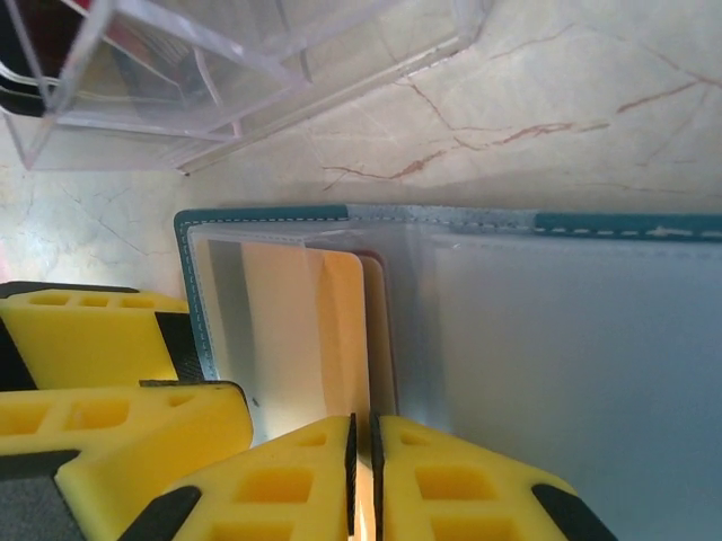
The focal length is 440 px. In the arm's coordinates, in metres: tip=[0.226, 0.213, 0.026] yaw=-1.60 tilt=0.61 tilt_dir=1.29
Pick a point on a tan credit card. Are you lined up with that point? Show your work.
Tan credit card: at (337, 327)
Where the gripper would land if lowered straight down: (384, 417)
Gap right in the image ≈ -0.011 m
Gap up in the image ≈ 0.021 m
Image right, in the arm's axes = (cos(yaw), sin(yaw)) = (cos(-1.60), sin(-1.60)) = (-0.029, -1.000)
Image up, in the arm's axes = (-sin(yaw), cos(yaw)) = (1.000, -0.029)
Move = gap right × image right + gap up × image up = -0.011 × (-0.029, -1.000) + 0.021 × (1.000, -0.029) = (0.021, 0.010) m
Target = tip + move = (0.226, 0.213) + (0.021, 0.010) = (0.247, 0.223) m
Length of the move = √(0.021² + 0.010²) = 0.023 m
Lined up (within 0.02 m)? 0.023 ≥ 0.02, so no
